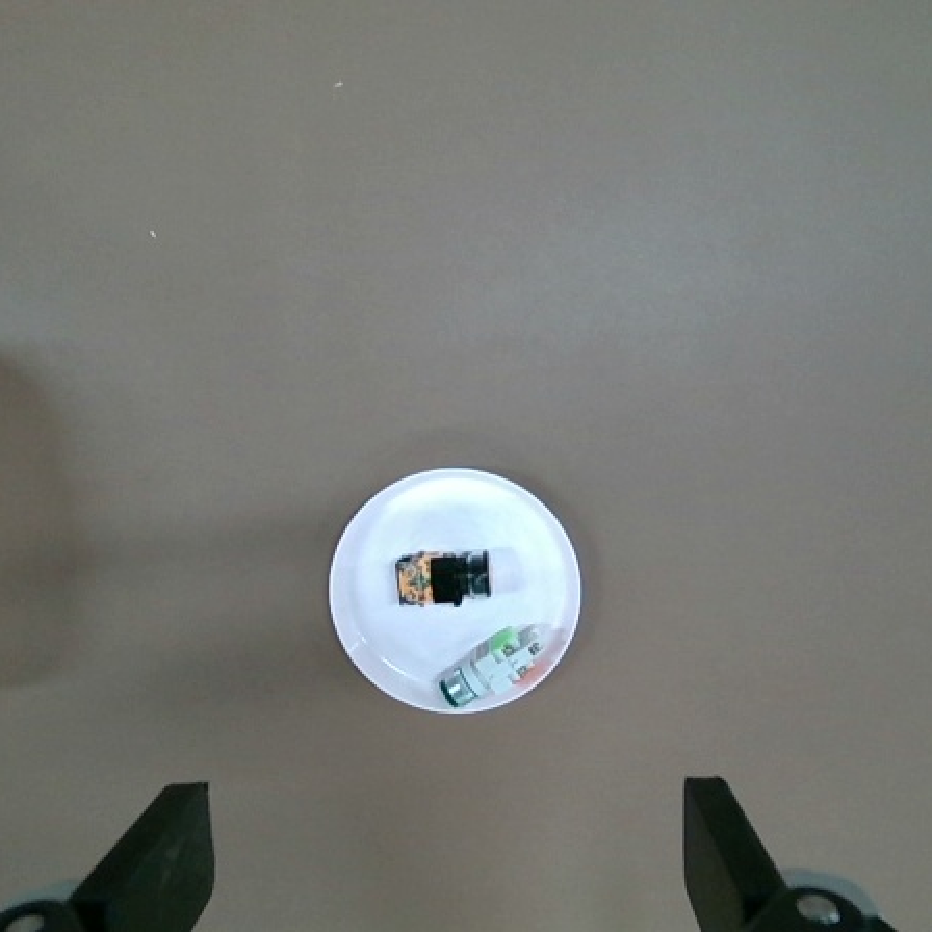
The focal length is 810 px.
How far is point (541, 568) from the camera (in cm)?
60.4
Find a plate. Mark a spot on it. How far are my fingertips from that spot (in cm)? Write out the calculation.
Where the fingertips would meet: pixel (446, 795), depth ≈ 16.4 cm
Plate: pixel (400, 645), depth ≈ 61.2 cm
Ahead = object depth − fingertip depth = 61.2 − 16.4 = 44.8 cm
Right of the fingertips ≈ -6.4 cm
Down from the fingertips ≈ 4.9 cm
Total distance = √(ahead² + right² + down²) = √(44.8² + (-6.4)² + 4.9²) = 45.5 cm
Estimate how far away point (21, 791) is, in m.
0.632
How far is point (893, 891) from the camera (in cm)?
64.4
